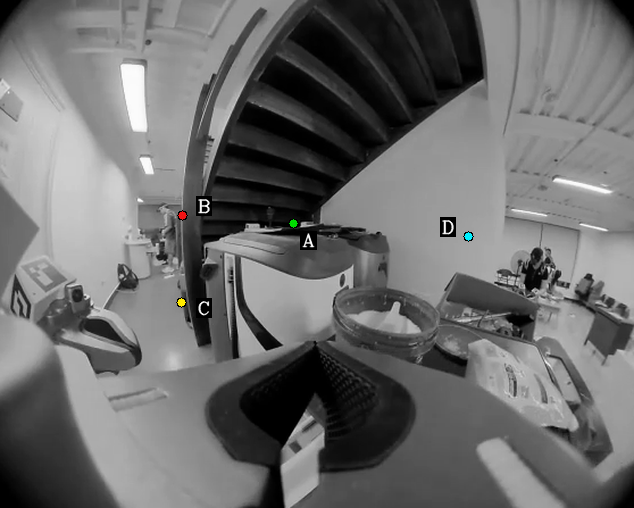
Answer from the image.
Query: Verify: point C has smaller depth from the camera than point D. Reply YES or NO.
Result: NO.
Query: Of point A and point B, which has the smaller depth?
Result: Point B, it seems.
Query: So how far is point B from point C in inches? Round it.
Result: Just about 68 inches.
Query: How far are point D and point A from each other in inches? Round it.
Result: Straight line: 70 inches.
